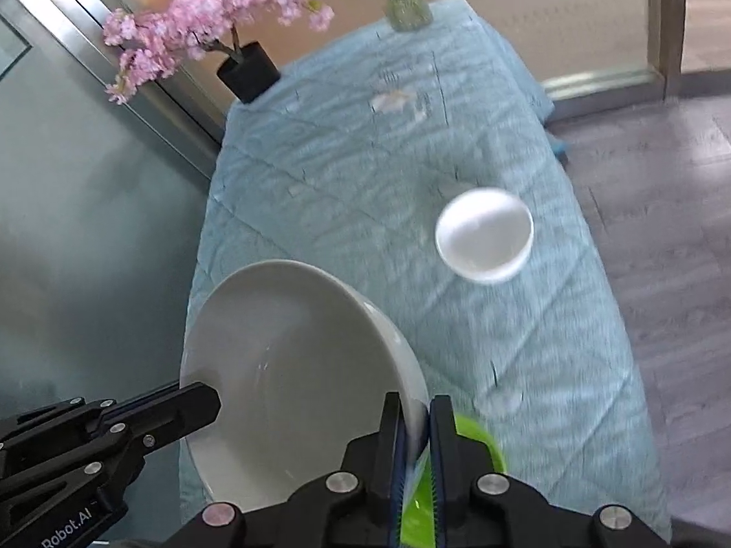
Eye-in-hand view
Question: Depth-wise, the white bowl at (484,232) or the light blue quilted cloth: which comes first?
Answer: the white bowl

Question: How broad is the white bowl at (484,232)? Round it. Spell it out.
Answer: ten centimetres

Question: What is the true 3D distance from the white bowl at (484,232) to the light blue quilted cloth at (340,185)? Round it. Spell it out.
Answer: twenty-five centimetres

